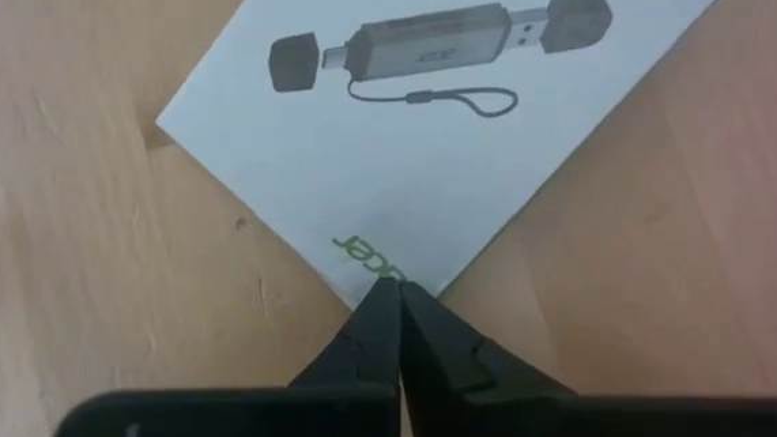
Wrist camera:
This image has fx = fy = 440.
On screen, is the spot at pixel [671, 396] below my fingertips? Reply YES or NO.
YES
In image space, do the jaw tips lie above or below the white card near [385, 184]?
below
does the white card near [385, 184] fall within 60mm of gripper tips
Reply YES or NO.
YES
